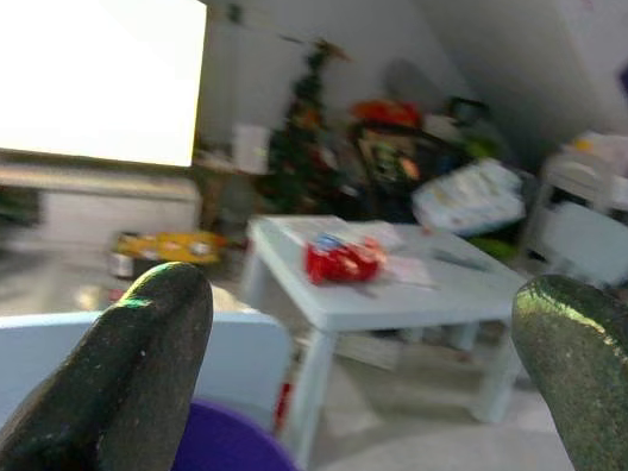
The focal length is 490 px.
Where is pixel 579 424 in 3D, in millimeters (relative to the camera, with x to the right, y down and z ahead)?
(43, 30, 76)

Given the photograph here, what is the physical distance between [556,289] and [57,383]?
82 millimetres

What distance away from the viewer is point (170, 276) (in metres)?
0.09

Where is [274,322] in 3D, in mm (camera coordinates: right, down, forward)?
(-51, 111, 618)

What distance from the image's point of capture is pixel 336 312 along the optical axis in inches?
39.56

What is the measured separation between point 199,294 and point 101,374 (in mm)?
31

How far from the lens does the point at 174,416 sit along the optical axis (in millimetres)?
81

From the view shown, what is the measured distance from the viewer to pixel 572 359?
3.08 inches

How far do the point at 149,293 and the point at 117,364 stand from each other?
0.064 feet

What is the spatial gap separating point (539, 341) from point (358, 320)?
945 millimetres

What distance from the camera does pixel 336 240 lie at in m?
1.18

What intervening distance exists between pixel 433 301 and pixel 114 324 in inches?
43.98

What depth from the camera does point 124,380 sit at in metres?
0.06

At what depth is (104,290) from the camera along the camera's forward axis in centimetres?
134.9

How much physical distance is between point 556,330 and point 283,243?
1197 mm

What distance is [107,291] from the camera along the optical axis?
4.451 feet

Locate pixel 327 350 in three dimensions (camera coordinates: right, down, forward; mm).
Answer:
(29, 246, 1039)

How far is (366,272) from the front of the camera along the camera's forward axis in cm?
110.4
